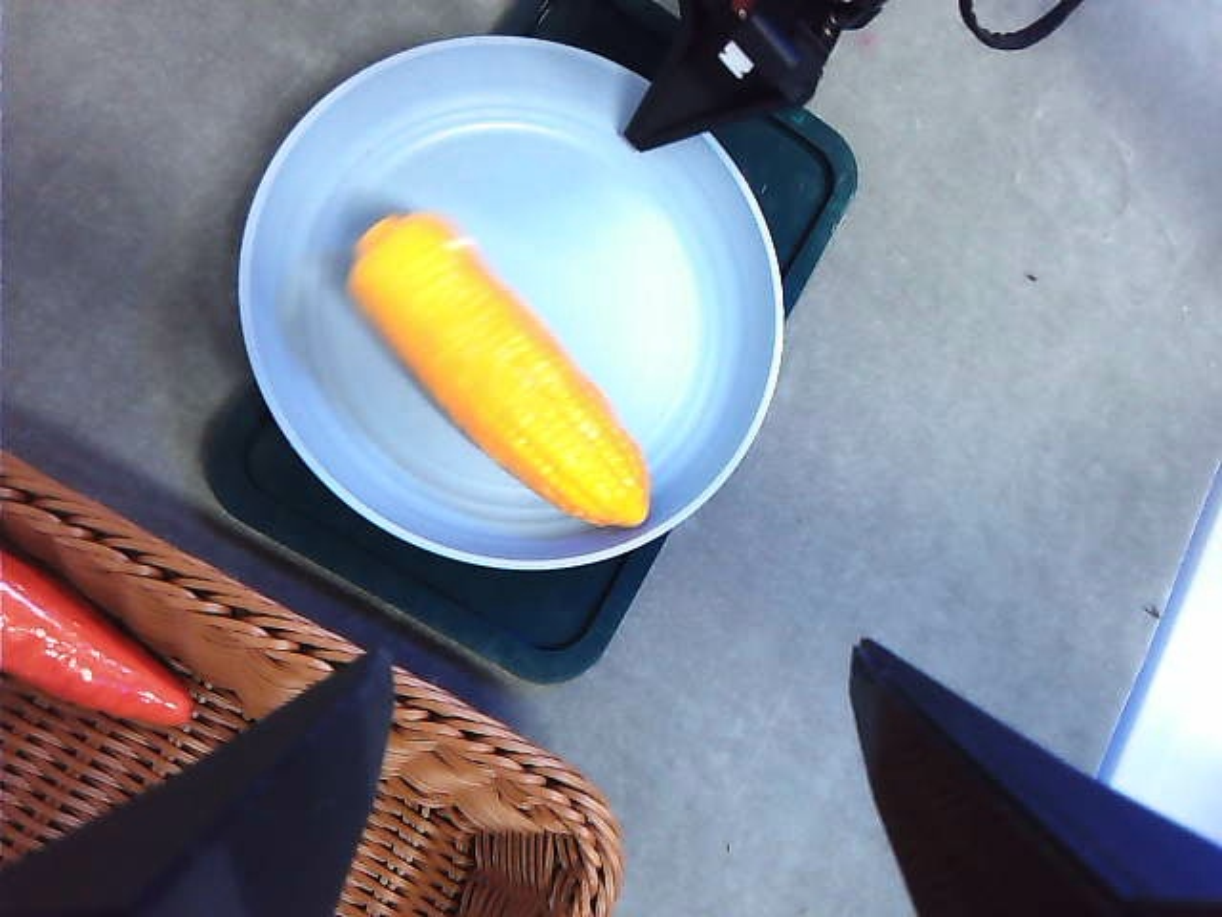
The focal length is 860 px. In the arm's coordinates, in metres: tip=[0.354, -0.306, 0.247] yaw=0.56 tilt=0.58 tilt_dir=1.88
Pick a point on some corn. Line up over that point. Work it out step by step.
Corn: pixel (501, 390)
Spot straight below the gripper: (540, 649)
Gap right in the image ≈ -0.017 m
Gap up in the image ≈ 0.091 m
Image right, in the arm's axes = (cos(yaw), sin(yaw)) = (cos(0.56), sin(0.56)) = (0.847, 0.531)
Image up, in the arm's axes = (-sin(yaw), cos(yaw)) = (-0.531, 0.847)
Move = gap right × image right + gap up × image up = -0.017 × (0.847, 0.531) + 0.091 × (-0.531, 0.847) = (-0.063, 0.068) m
Goal = tip + move = (0.354, -0.306) + (-0.063, 0.068) = (0.291, -0.238) m
Length of the move = √((-0.063)² + 0.068²) = 0.093 m
Lined up to begin with (within 0.02 m)? 0.093 ≥ 0.02, so no
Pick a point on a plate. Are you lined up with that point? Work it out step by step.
Plate: pixel (669, 230)
Spot straight below the gripper: (540, 649)
Gap right in the image ≈ 0.052 m
Gap up in the image ≈ 0.172 m
Image right, in the arm's axes = (cos(yaw), sin(yaw)) = (cos(0.56), sin(0.56)) = (0.847, 0.531)
Image up, in the arm's axes = (-sin(yaw), cos(yaw)) = (-0.531, 0.847)
Move = gap right × image right + gap up × image up = 0.052 × (0.847, 0.531) + 0.172 × (-0.531, 0.847) = (-0.047, 0.173) m
Goal = tip + move = (0.354, -0.306) + (-0.047, 0.173) = (0.307, -0.133) m
Length of the move = √((-0.047)² + 0.173²) = 0.179 m
Lined up (within 0.02 m)? 0.179 ≥ 0.02, so no
